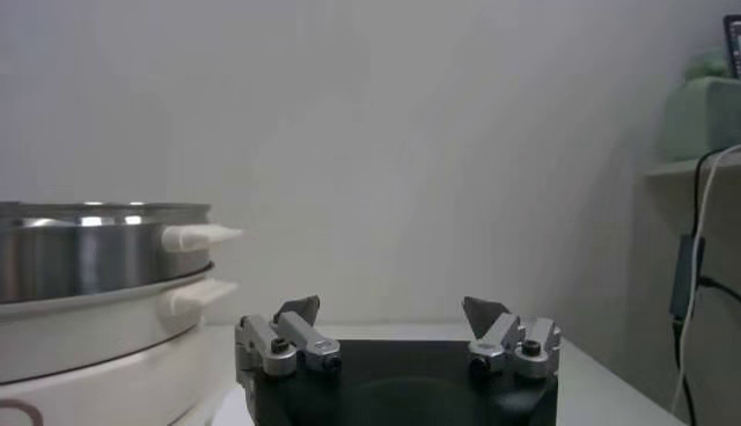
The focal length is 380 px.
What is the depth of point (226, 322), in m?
0.716
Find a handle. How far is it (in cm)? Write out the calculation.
Pixel: (186, 239)
Opposite edges: (161, 238), (229, 238)
Apparent span = 229 - 161 = 68 px
Actual span: about 6.4 cm
Depth = focal length * actual span / apparent span = 380 * 6.4 / 68 = 35.8 cm
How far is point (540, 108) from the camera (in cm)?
70.6
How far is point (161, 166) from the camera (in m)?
0.703
